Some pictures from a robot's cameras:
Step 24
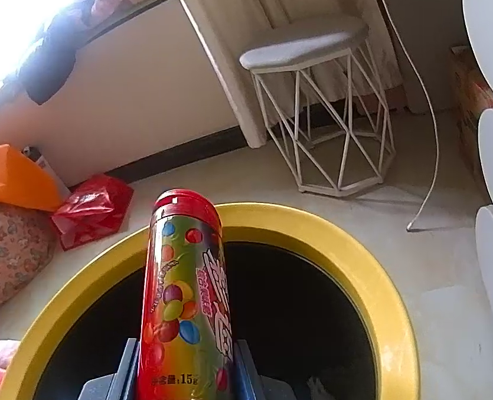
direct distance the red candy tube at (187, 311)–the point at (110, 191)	1.433 m.
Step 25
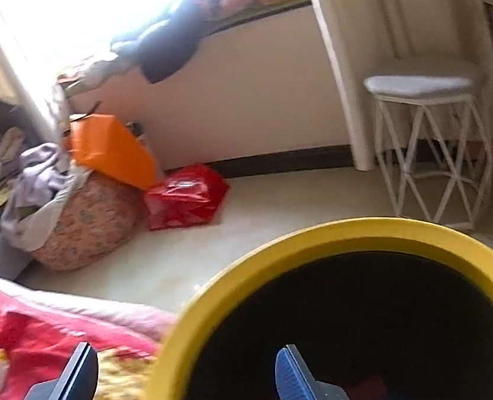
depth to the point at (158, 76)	1.445 m.
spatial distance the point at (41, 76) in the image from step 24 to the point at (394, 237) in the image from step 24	1.330 m.
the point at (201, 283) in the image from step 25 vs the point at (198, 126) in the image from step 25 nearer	The point at (201, 283) in the image from step 25.
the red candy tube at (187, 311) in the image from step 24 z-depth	0.102 m.
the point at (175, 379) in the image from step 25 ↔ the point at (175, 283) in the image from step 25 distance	0.986 m.
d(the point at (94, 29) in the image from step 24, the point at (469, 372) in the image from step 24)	1.453 m.
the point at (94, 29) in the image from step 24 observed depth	1.135 m.
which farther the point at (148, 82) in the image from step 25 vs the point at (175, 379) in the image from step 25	The point at (148, 82) in the image from step 25.
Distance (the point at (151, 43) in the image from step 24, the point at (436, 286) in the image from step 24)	1.141 m.
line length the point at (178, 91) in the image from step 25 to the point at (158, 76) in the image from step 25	0.107 m.
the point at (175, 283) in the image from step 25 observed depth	1.176 m.
